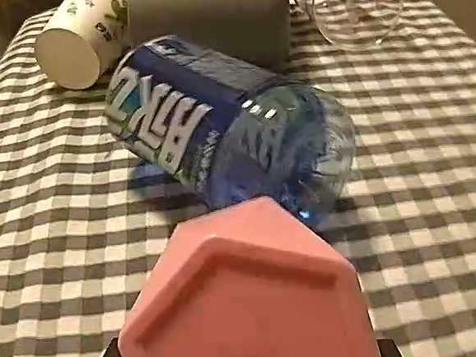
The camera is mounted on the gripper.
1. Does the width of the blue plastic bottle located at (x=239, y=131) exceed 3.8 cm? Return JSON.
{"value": true}
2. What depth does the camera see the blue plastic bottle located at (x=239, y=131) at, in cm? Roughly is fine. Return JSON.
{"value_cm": 19}
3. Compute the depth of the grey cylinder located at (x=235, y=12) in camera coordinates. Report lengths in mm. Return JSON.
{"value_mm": 302}
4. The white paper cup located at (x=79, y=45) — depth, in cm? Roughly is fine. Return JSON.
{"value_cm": 31}
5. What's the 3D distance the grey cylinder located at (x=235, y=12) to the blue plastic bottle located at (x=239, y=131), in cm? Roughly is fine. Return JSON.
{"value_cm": 15}
